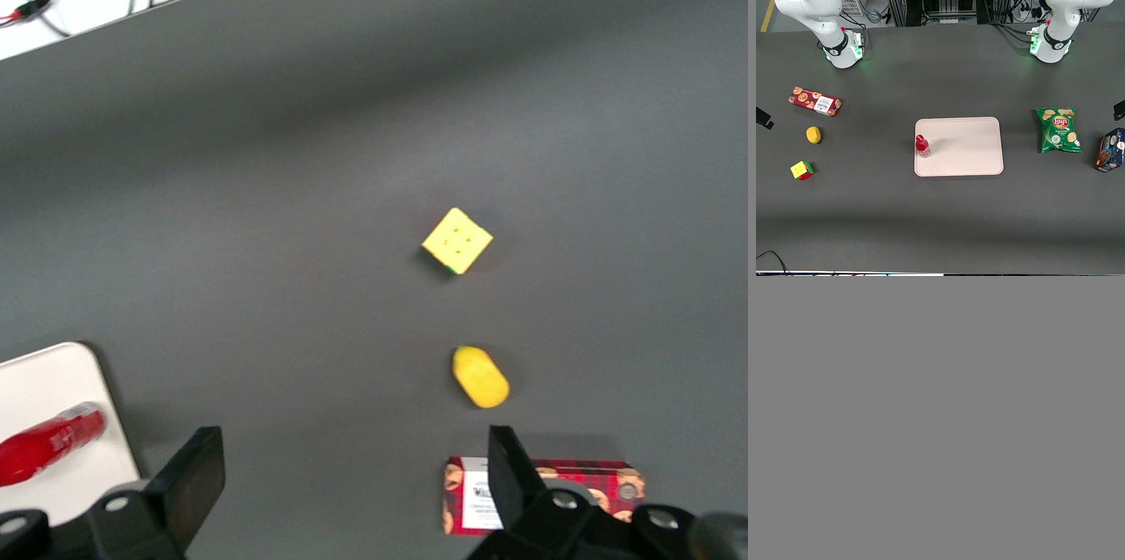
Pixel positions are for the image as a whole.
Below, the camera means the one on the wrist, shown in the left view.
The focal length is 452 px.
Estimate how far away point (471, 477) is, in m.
0.55
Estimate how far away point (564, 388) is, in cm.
58.2
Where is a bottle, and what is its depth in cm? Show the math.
Pixel: (48, 445)
Endpoints: (37, 425), (57, 459)
Apparent size = sqrt((57 - 37)**2 + (459 - 425)**2) = 39 px
True size ~ 4.7 cm
Depth = focal length * true size / apparent size = 452 * 4.7 / 39 = 54.5 cm
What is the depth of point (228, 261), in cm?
58.0
